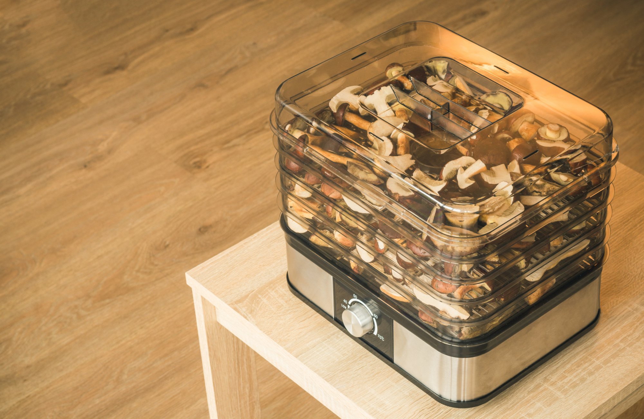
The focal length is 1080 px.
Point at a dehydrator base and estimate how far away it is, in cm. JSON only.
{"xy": [420, 384], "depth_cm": 123.4}
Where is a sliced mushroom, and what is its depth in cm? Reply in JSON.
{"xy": [557, 260], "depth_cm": 119.1}
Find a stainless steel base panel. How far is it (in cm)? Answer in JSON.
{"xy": [461, 368], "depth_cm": 117.4}
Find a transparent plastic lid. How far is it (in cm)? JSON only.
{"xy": [445, 127], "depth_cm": 118.0}
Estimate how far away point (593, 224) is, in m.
1.213
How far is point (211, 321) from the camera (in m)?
1.438
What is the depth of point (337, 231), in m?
1.242
